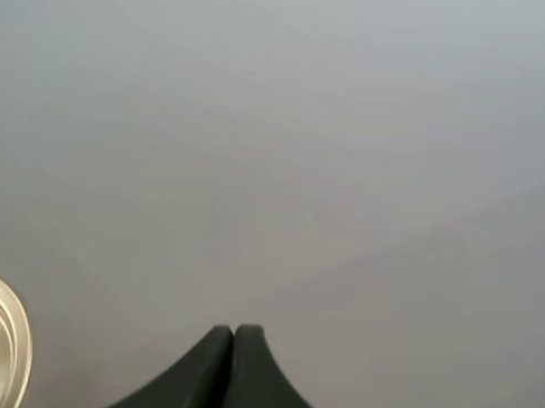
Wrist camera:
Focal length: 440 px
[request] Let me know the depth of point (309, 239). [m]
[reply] I'd estimate 0.405 m.
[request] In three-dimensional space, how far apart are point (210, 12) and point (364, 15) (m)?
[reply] 0.125 m or so.
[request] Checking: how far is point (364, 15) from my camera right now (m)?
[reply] About 0.359 m from the camera.
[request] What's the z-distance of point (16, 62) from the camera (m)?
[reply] I'd say 0.378 m.
